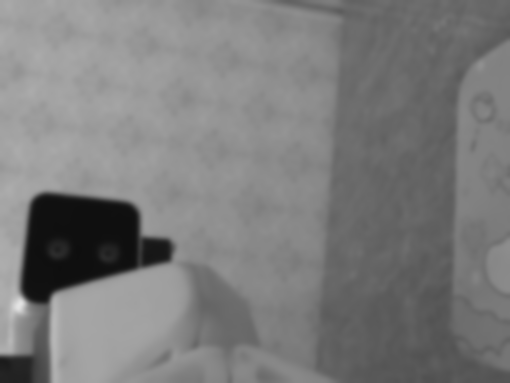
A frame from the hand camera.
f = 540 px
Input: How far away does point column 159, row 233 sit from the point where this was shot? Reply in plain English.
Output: Estimated at 749 mm.
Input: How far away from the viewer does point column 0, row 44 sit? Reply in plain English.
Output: It's 756 mm away.
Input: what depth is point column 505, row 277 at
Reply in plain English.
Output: I'd estimate 207 mm.
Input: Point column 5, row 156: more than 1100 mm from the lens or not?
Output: No
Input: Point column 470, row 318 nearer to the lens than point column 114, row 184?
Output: Yes
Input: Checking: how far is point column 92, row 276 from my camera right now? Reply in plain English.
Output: Roughly 193 mm from the viewpoint.
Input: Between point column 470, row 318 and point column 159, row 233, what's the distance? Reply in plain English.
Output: Best guess: 567 mm.
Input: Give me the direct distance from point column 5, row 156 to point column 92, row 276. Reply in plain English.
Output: 614 mm
